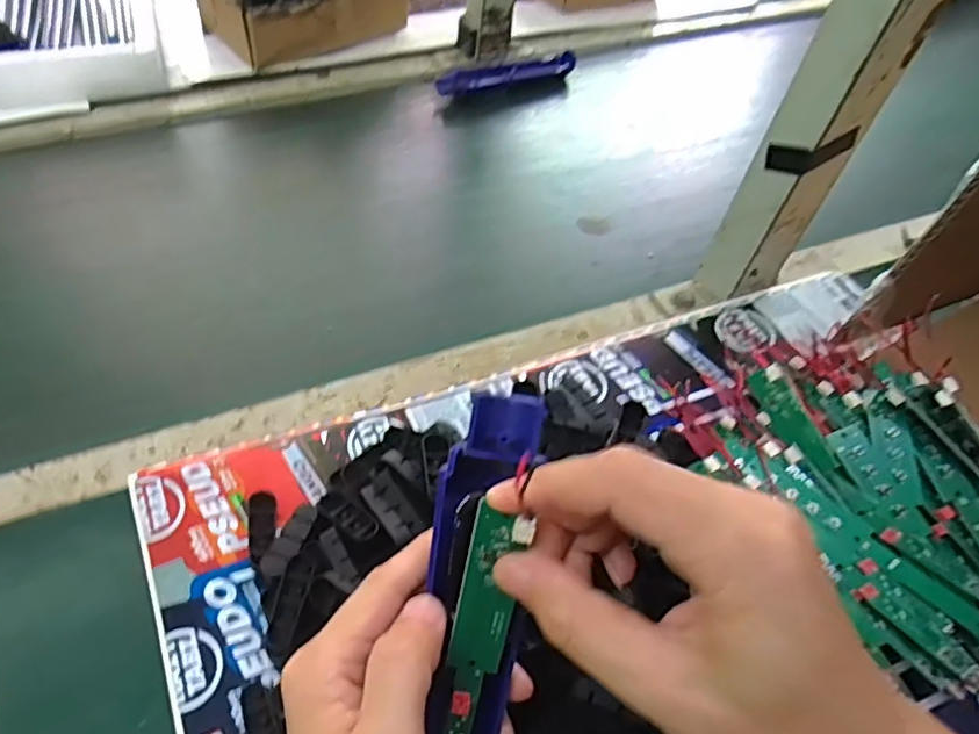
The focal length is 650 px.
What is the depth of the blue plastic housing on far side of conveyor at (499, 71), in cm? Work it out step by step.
Opposite edges: (435, 86), (576, 63)
Real size ≈ 16.3 cm
Apparent size = √((576 - 435)² + (86 - 63)²) = 143 px
Distance from the camera = focal length × real size / apparent size = 650 × 16.3 / 143 = 74.1 cm
